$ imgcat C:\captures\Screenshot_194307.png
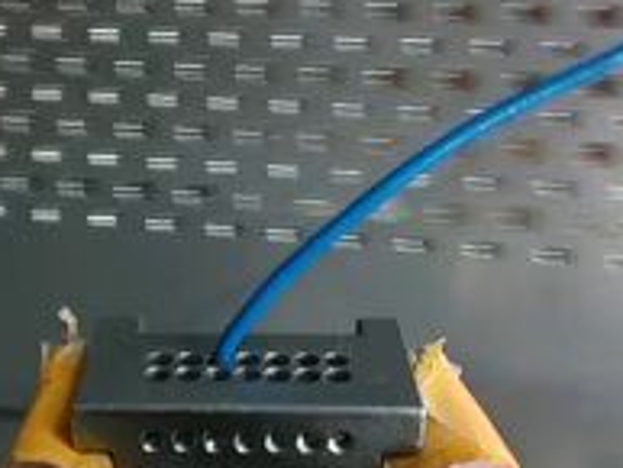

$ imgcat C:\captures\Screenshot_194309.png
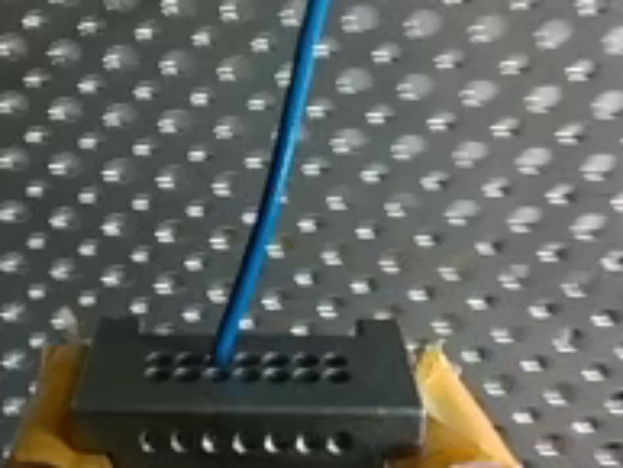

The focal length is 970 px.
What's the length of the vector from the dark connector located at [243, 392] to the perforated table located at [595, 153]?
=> Somewhere around 9.1 in.
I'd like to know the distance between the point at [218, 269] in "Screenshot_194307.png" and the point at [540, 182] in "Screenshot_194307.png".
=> ~4.0 in
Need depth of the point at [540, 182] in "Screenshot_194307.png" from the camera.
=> Close to 11.5 in.
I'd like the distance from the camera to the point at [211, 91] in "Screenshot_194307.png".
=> Maybe 12.1 in.
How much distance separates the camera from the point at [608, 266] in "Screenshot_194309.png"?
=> Around 13.0 in.
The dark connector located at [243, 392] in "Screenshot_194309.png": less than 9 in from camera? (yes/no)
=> yes
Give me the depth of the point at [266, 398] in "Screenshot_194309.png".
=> Its depth is about 4.5 in.
